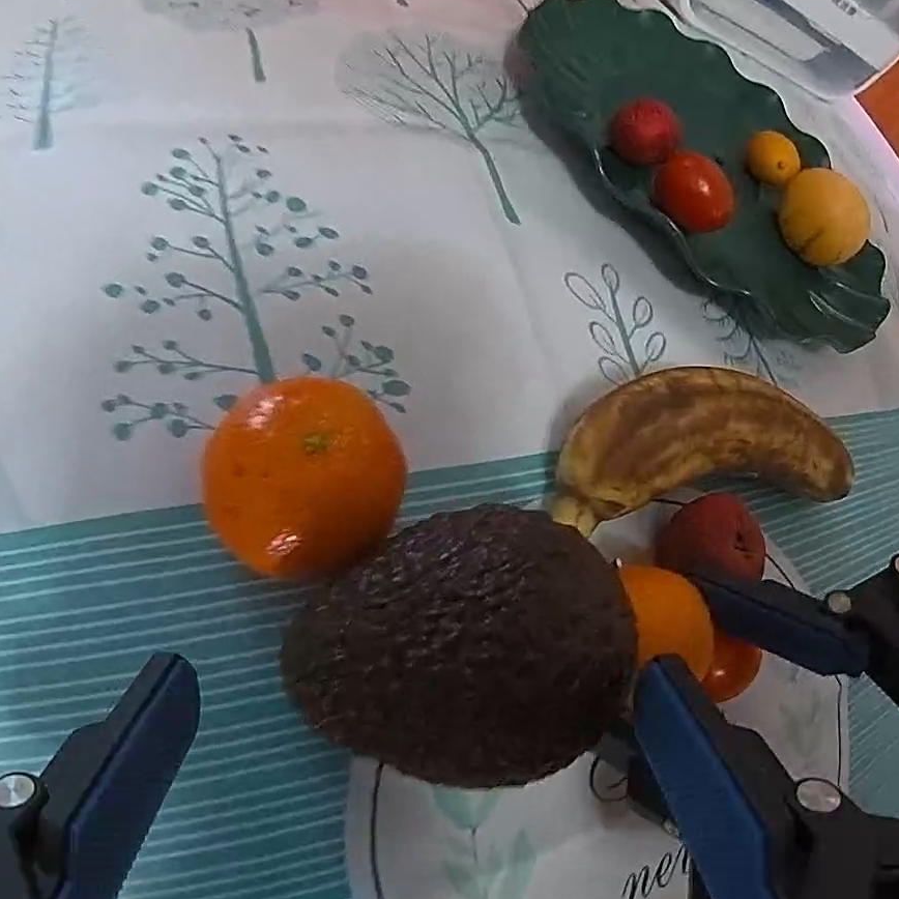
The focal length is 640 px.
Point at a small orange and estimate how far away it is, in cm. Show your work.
Location: (299, 467)
Opposite edges: (201, 477), (405, 477)
Apparent size = 405 - 201 = 204 px
Actual size ≈ 4.5 cm
Distance = focal length * actual size / apparent size = 640 * 4.5 / 204 = 14.1 cm
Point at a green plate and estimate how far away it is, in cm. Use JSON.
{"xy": [593, 56], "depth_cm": 26.3}
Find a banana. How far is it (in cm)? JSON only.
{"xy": [668, 430], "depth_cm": 17.0}
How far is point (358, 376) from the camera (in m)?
0.178
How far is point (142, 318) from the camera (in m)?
0.162
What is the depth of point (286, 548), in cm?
13.0
